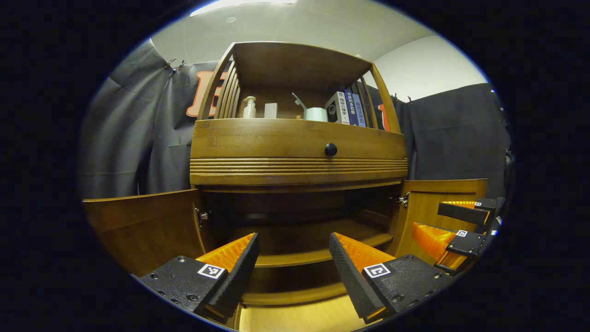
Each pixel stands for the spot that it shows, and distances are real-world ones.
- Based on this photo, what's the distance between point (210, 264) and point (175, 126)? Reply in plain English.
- Measured point to point, point (210, 264) and point (175, 126) are 70.2 centimetres apart.
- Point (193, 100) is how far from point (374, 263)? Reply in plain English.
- Point (374, 263) and point (193, 100) are 84.0 centimetres apart.
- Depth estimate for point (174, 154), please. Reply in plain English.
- The distance between the camera and point (174, 154) comes out to 46.4 centimetres.
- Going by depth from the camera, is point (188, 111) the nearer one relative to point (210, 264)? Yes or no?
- no
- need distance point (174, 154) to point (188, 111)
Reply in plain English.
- Measured point to point, point (174, 154) and point (188, 111) are 24.4 centimetres apart.
